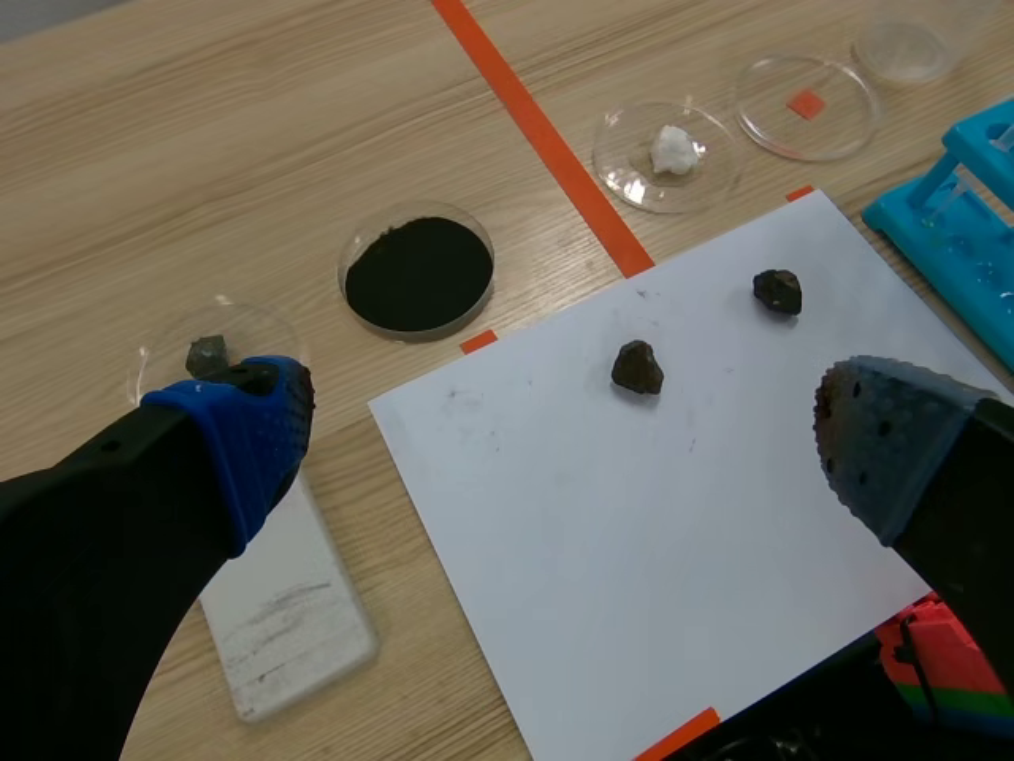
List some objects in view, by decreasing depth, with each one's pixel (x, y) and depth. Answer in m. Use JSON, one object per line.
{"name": "clear plastic cup", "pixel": [899, 40], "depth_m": 0.411}
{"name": "petri dish", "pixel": [804, 108], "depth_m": 0.407}
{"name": "petri dish", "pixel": [623, 138], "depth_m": 0.399}
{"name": "black powder", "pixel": [423, 273], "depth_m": 0.357}
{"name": "petri dish", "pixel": [246, 330], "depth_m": 0.347}
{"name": "blue test tube rack", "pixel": [943, 227], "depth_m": 0.345}
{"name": "dark brown rock", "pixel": [778, 290], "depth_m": 0.333}
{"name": "dark brown rock", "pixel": [206, 355], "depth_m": 0.319}
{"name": "dark brown rock", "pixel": [636, 368], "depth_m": 0.315}
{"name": "white paper sheet", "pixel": [628, 506], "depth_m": 0.303}

